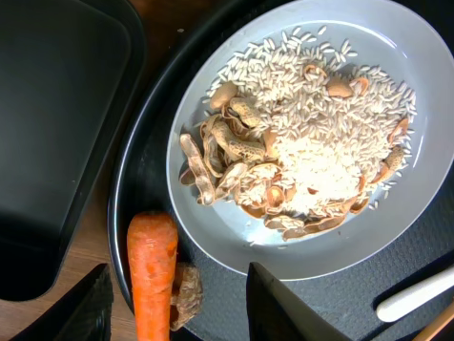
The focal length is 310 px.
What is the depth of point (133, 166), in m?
0.195
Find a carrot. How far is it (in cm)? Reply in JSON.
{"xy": [153, 229], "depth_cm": 19.4}
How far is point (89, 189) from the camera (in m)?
0.207
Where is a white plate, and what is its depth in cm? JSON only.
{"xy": [396, 41], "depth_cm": 18.1}
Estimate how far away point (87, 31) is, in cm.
17.7
